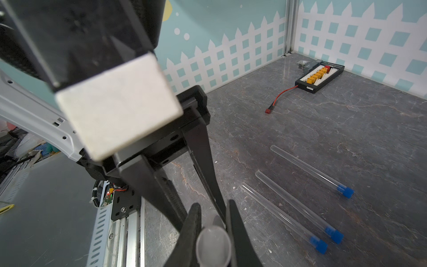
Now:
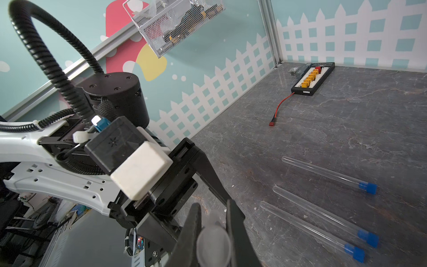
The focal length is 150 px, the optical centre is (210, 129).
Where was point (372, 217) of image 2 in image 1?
[341, 217]
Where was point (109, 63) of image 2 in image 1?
out of view
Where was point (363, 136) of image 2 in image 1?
[352, 144]
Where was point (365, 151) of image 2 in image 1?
[351, 158]
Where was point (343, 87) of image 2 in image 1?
[346, 93]
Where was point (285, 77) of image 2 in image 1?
[291, 69]
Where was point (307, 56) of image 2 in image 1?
[319, 52]
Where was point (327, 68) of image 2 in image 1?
[336, 70]
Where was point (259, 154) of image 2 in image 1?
[249, 138]
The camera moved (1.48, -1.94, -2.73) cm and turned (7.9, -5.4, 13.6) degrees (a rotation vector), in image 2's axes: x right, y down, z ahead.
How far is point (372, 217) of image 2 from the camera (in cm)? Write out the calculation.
Same point in image 1: (341, 217)
Lens distortion: small, but non-square pixels can throw off triangulation
Depth by eye ≈ 24.0 cm
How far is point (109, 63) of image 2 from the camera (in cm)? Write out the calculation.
Same point in image 1: out of view, so can't triangulate
Depth by eye ≈ 51.4 cm
